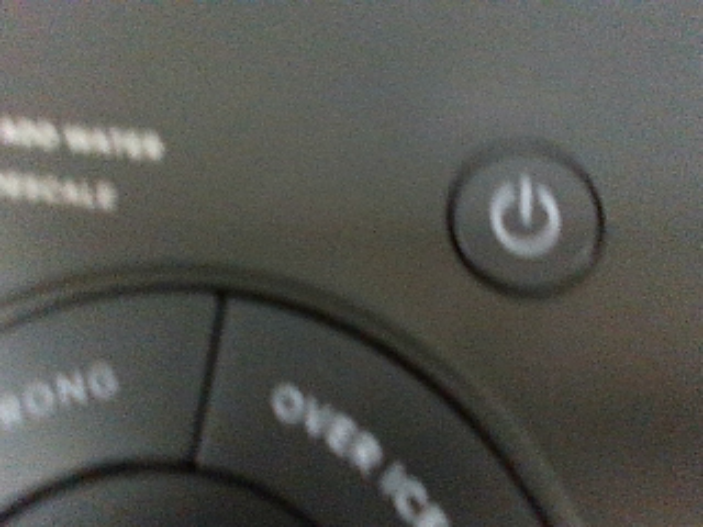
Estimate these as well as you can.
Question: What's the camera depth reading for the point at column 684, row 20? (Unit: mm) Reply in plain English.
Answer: Roughly 59 mm.

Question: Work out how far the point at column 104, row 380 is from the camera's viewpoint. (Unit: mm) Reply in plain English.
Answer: Looks like 53 mm.

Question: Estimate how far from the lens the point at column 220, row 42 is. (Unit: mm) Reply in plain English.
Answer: It's about 61 mm away.

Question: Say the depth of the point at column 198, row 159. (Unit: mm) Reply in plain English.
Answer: 58 mm.

